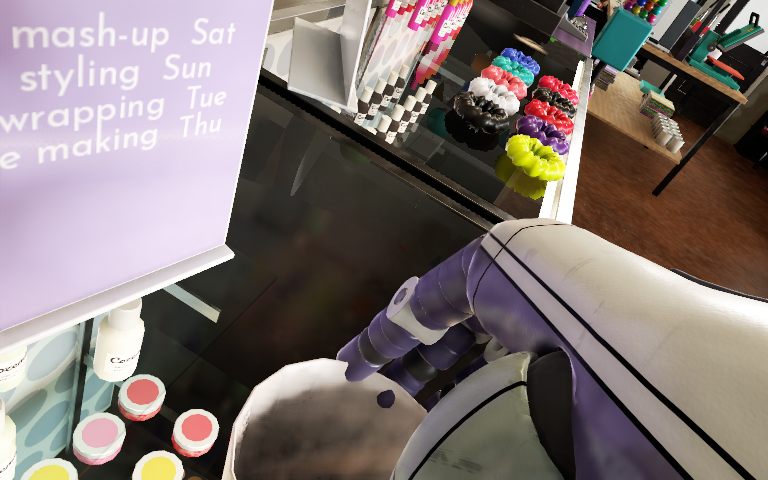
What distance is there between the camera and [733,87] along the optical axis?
365.0 centimetres

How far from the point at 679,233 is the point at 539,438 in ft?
13.489

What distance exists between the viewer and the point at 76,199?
253mm

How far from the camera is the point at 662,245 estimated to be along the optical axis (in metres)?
3.375

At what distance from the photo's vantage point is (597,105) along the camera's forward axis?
4169 millimetres

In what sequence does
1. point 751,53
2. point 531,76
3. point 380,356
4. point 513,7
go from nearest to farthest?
point 380,356, point 531,76, point 513,7, point 751,53

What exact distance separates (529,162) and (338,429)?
1.809 ft

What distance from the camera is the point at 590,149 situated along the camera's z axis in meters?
4.271

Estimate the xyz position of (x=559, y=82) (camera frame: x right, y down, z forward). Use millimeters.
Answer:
(349, -313, 1060)

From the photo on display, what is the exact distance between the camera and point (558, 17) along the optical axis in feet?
5.401

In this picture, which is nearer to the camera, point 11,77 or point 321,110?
point 11,77

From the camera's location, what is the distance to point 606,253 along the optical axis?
9.7cm

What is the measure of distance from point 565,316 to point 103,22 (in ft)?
0.715

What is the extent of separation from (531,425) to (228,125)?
27.1cm

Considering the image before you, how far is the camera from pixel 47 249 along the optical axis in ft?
0.838

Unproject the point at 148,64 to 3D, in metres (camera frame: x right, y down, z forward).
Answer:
(-0.107, -0.080, 0.243)

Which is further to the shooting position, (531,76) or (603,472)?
(531,76)

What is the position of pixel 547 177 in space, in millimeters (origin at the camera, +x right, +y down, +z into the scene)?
(212, -81, 692)

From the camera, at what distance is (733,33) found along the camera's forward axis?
3.616 metres

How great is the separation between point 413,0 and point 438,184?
0.645 meters

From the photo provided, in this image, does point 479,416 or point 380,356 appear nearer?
point 479,416

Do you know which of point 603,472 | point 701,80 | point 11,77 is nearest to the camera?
point 603,472
